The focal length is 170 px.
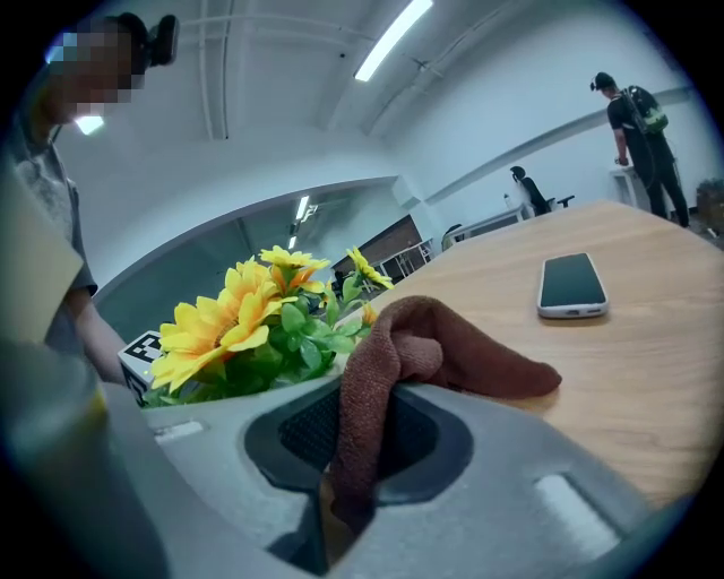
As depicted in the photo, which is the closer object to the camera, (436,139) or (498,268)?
(498,268)

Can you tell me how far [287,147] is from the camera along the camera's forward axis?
1929 mm

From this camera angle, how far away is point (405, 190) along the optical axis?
3.001 m

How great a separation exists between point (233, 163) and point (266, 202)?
0.750m

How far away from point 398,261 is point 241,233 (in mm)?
4459

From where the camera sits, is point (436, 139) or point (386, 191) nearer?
point (436, 139)

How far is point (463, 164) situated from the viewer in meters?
2.153

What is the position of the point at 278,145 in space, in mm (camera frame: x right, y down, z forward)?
(-1231, -2091, 1863)

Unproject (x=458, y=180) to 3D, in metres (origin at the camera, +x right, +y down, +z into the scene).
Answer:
(1.593, -1.857, 2.371)

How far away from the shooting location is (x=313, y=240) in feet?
22.093

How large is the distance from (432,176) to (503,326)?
343.2 centimetres

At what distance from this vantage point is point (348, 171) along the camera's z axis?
2397 mm

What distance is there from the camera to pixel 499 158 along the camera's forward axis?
5.677 ft

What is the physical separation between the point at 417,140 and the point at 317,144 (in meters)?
1.769

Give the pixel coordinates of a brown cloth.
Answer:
(453, 352)

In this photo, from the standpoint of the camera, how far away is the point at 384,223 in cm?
411.6

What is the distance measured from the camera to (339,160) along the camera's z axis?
2326mm

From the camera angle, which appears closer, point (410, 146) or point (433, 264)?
point (433, 264)
